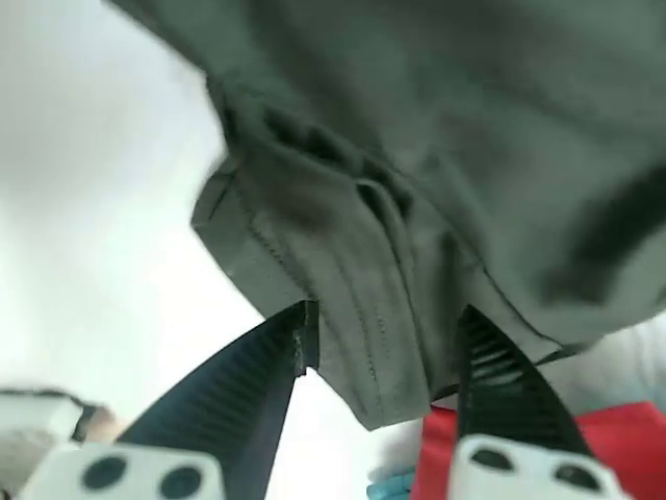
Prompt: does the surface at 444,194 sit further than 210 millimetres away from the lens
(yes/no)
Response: No.

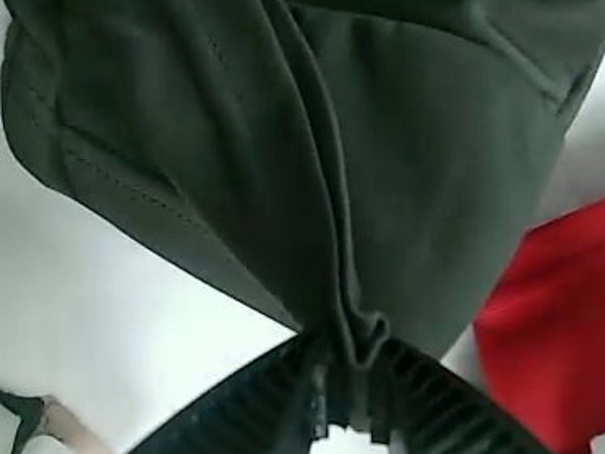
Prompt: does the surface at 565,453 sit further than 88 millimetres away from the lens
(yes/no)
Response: Yes.

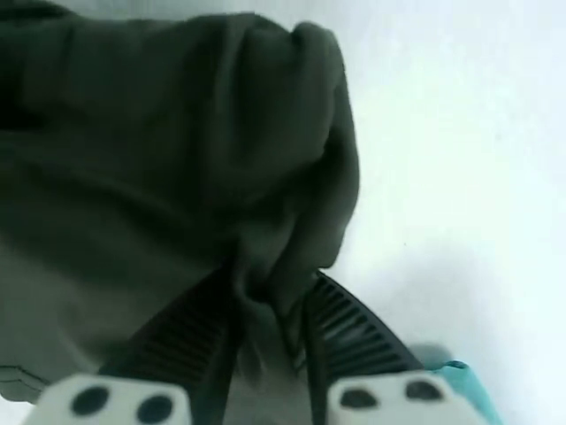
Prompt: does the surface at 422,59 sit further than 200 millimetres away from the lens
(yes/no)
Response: No.

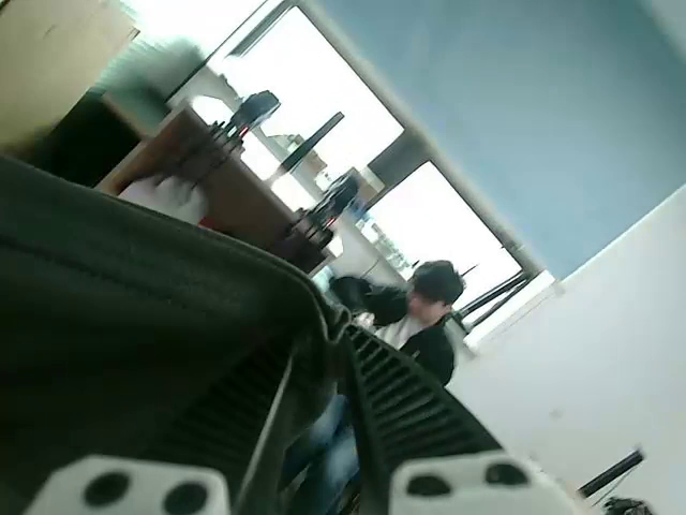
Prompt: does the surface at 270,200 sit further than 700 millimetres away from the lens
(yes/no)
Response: Yes.

